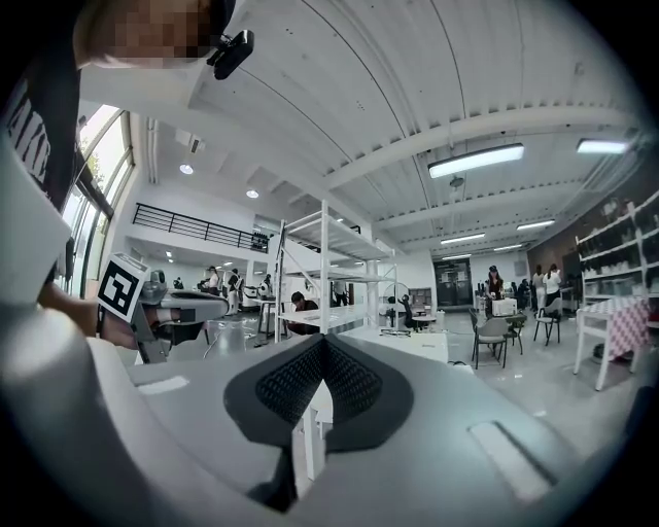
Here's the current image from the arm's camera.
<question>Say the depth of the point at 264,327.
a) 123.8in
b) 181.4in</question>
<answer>a</answer>
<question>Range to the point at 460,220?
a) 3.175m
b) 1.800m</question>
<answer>a</answer>
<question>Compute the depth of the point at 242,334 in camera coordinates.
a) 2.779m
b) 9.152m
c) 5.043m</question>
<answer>a</answer>
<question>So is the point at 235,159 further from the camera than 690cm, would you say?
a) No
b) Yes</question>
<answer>a</answer>
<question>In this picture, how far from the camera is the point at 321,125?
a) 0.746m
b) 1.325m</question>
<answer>b</answer>
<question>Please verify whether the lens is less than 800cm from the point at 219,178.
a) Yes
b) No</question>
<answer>a</answer>
